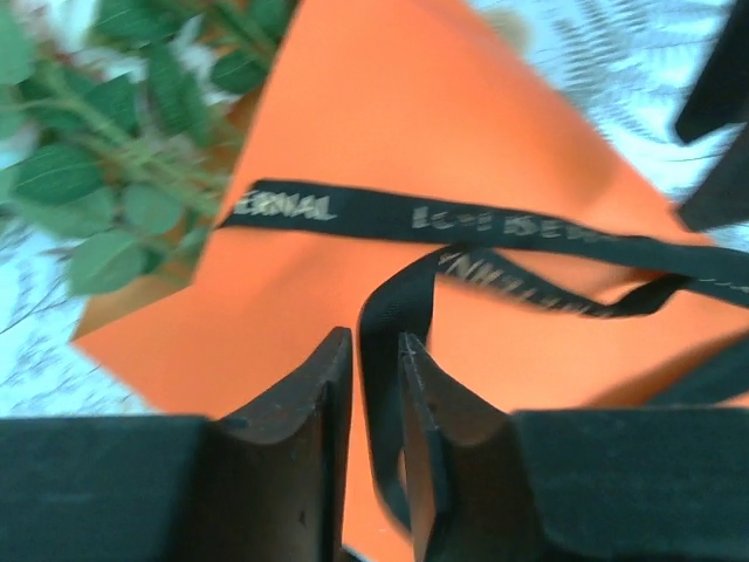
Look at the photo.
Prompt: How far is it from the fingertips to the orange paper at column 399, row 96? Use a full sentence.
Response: The orange paper lies roughly 12.6cm from the fingertips.

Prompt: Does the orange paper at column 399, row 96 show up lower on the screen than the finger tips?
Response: No.

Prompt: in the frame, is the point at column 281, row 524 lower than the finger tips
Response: Yes.

